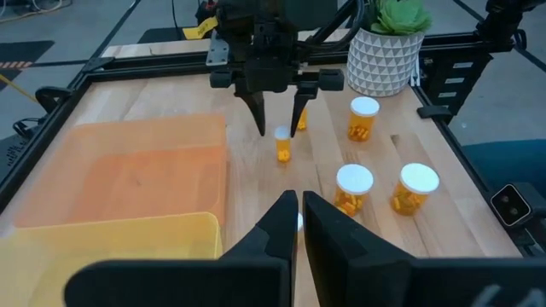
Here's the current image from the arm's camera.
[request] Kindly provide the distance between the small bottle located at (418,184) and the white cap located at (355,177). Answer in mm.
[reply] About 75 millimetres, straight-line.
[request] Set the gripper width for the small bottle located at (418,184): how wide is it? Answer in mm.
[reply] 45 millimetres, roughly.
[request] How wide is the white cap located at (355,177) where the fingers would close on it? Answer in mm.
[reply] About 44 millimetres across.
[request] Tell me how long the small bottle located at (418,184) is, end to end. Answer in mm.
[reply] It's 74 millimetres long.
